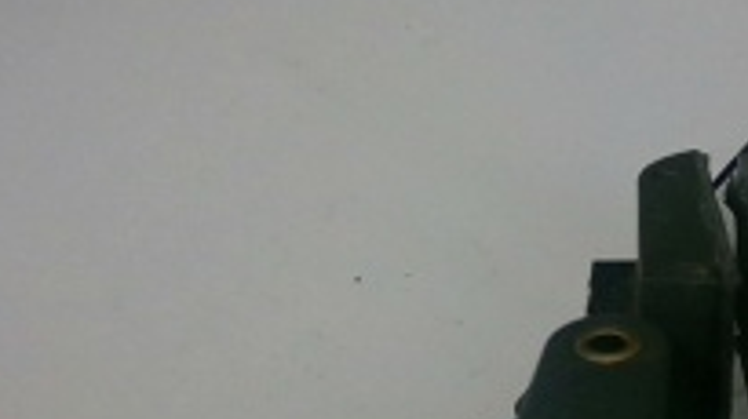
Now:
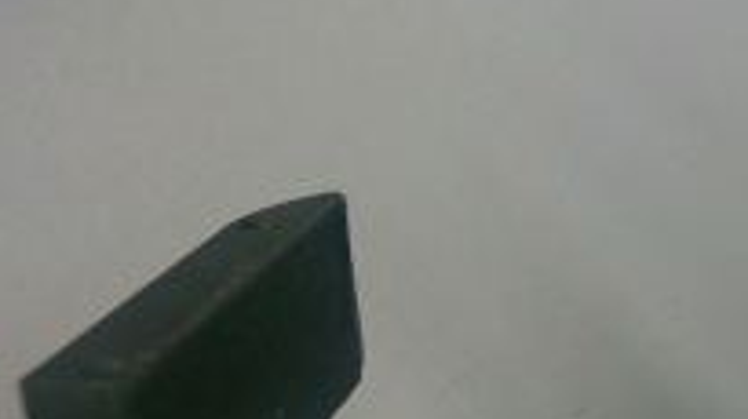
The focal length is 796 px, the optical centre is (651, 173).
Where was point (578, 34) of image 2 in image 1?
out of view
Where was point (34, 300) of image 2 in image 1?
out of view
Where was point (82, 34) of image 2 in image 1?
out of view
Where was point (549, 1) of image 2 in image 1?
out of view
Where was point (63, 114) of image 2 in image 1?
out of view
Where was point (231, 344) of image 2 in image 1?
on the gripper
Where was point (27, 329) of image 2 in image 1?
out of view
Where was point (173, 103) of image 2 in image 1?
out of view
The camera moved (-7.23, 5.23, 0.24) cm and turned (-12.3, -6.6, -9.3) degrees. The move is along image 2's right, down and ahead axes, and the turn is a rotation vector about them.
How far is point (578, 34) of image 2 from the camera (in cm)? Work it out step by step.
Match in image 1: out of view, so can't triangulate
Estimated depth ≈ 21.8 cm
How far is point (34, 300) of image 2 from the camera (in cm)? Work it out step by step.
Match in image 1: out of view, so can't triangulate
Estimated depth ≈ 18.7 cm
